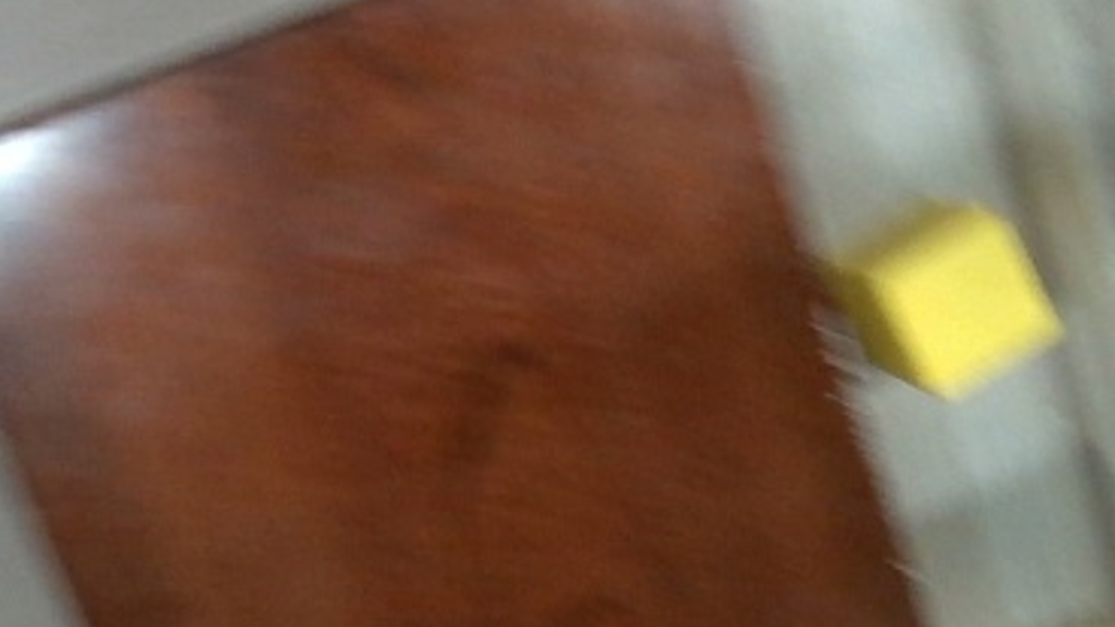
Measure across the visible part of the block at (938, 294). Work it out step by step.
True size ≈ 7.0 cm
Opposite edges: (896, 222), (986, 376)
Apparent size = √((986 - 896)² + (376 - 222)²) = 178 px
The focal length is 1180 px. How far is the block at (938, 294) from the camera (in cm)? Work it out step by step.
Depth = focal length × true size / apparent size = 1180 × 7.0 / 178 = 46.4 cm
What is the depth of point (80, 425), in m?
0.37
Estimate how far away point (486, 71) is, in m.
0.35
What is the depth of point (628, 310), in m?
0.36
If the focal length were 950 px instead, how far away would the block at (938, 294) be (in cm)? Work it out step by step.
Depth = focal length × true size / apparent size = 950 × 7.0 / 178 = 37.4 cm
